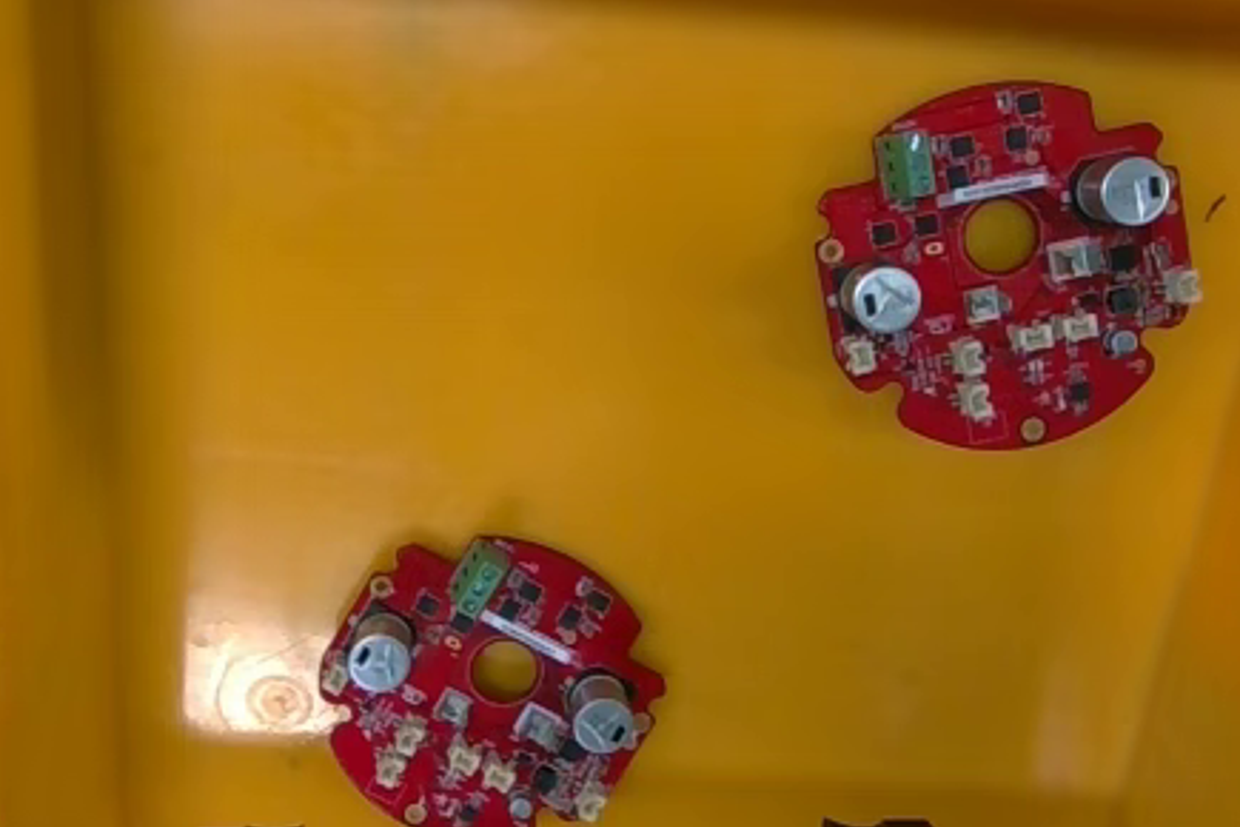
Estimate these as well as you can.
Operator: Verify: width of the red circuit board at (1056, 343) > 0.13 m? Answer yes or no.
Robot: No.
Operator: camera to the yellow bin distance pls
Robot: 0.281 m.
